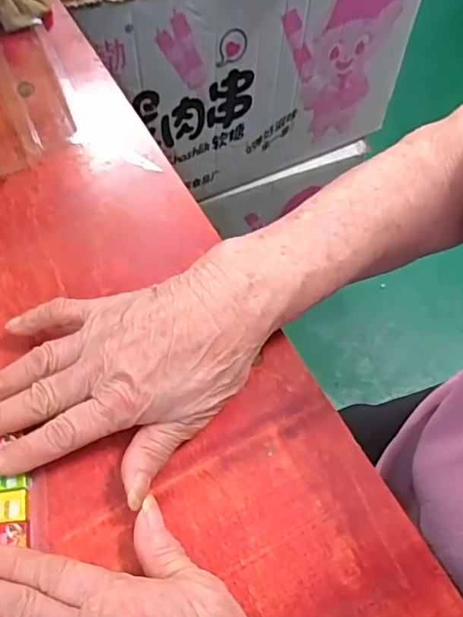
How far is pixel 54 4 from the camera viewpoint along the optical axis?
1.573 ft

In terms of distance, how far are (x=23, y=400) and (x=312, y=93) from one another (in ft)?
2.217

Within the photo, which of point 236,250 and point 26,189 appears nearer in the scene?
point 236,250

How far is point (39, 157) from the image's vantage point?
0.392 m

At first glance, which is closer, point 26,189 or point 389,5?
point 26,189

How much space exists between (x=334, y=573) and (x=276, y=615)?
3.7cm

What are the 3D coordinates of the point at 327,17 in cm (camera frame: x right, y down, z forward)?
(11.3, -33.5, 73.0)

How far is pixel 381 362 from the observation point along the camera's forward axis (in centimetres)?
109.8

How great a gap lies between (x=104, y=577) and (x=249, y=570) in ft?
0.246

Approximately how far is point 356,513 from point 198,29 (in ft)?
1.873

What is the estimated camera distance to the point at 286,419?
0.296m

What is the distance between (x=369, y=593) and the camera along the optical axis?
9.66 inches

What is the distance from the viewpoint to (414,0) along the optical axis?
0.793m

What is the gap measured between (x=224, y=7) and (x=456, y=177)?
424 mm

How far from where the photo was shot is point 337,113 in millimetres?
877

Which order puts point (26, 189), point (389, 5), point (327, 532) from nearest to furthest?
point (327, 532)
point (26, 189)
point (389, 5)

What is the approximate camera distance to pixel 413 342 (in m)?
1.119

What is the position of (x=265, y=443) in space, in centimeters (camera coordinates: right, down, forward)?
(1.9, 7.8, 28.9)

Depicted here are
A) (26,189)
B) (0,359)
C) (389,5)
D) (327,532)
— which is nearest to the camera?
(327,532)

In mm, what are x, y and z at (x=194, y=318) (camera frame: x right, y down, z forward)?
(-19, 8, 272)

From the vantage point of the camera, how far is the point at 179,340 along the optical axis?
268 mm

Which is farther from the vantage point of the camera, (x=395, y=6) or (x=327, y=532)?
(x=395, y=6)

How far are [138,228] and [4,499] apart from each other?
0.193 metres
